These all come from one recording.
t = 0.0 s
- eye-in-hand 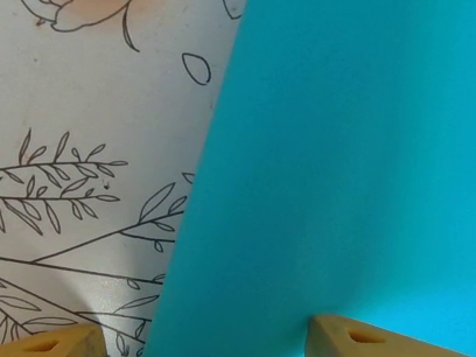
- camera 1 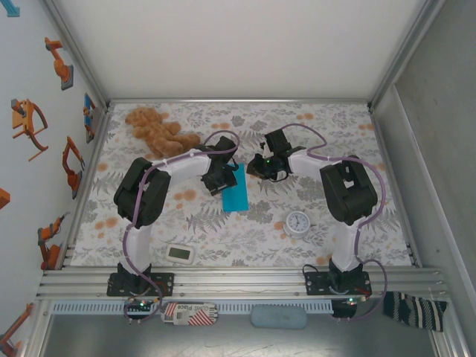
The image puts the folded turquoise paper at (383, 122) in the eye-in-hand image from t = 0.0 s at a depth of 3.2 inches.
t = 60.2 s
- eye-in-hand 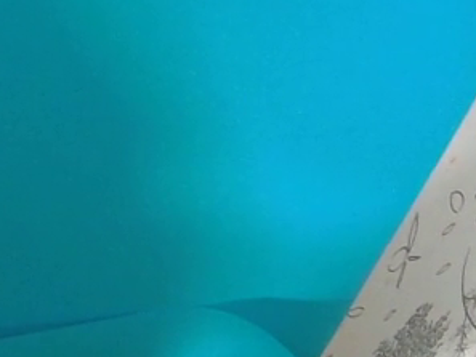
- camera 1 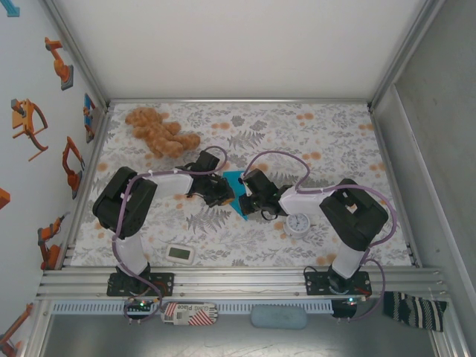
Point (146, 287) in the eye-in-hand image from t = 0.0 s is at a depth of 3.4 inches.
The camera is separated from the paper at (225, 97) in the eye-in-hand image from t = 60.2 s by 3.2 inches.
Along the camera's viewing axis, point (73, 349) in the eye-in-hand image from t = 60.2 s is 3.2 inches out.
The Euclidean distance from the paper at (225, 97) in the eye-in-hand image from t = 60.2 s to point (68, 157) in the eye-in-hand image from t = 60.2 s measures 0.9 inches.
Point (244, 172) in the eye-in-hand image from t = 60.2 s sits 3.5 inches from the camera.
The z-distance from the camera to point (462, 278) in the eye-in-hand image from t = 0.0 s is 4.1 inches.
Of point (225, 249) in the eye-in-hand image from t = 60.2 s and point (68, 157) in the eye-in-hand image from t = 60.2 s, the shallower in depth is point (68, 157) in the eye-in-hand image from t = 60.2 s.
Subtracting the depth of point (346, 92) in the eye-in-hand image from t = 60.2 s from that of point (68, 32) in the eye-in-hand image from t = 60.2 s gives -1.5 inches.
